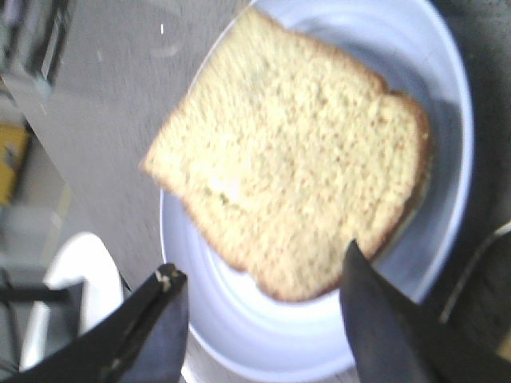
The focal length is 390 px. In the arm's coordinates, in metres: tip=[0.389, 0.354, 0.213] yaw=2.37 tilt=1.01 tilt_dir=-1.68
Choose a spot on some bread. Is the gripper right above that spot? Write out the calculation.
Bread: at (290, 153)
Going straight down, the gripper lands at: (337, 296)
Error right in the image ≈ -0.013 m
Error up in the image ≈ 0.059 m
Image right, in the arm's axes = (cos(yaw), sin(yaw)) = (cos(2.37), sin(2.37)) = (-0.717, 0.697)
Image up, in the arm's axes = (-sin(yaw), cos(yaw)) = (-0.697, -0.717)
Move = error right × image right + error up × image up = -0.013 × (-0.717, 0.697) + 0.059 × (-0.697, -0.717) = (-0.032, -0.051) m
New position = tip + move = (0.389, 0.354) + (-0.032, -0.051) = (0.357, 0.303) m
Length of the move = √((-0.032)² + (-0.051)²) = 0.060 m
Lined up (within 0.02 m)? 0.060 ≥ 0.02, so no
